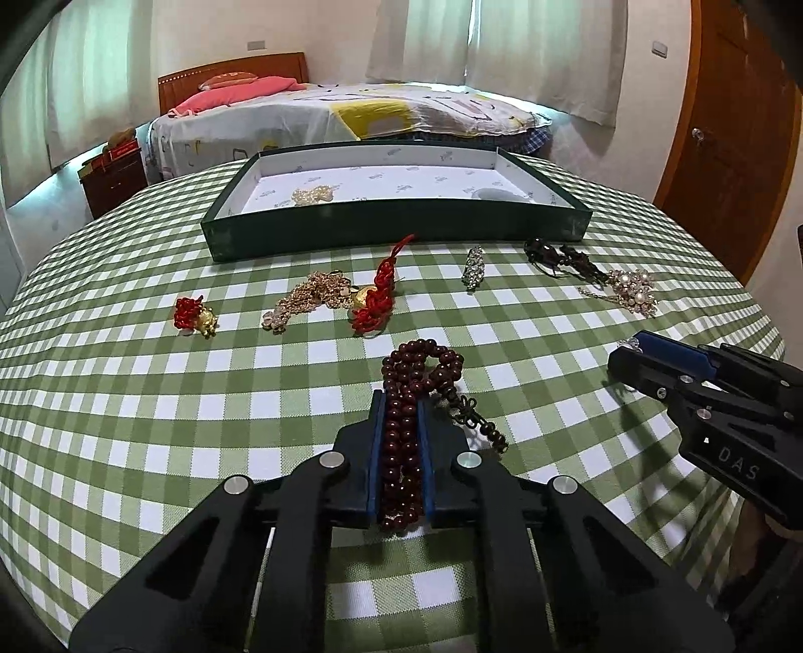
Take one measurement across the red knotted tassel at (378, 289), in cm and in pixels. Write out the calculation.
Real size ≈ 5.7 cm
Endpoints: (361, 335), (398, 242)
Size in the image = √((398 - 361)² + (335 - 242)²) = 100 px
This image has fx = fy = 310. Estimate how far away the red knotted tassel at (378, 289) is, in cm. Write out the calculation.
Distance = focal length · real size / size in the image = 310 · 5.7 / 100 = 17.7 cm
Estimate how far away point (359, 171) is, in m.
0.35
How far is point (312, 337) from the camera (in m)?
0.16
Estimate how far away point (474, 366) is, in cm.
15.1
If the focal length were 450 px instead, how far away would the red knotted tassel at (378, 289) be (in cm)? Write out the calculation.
Distance = focal length · real size / size in the image = 450 · 5.7 / 100 = 25.6 cm
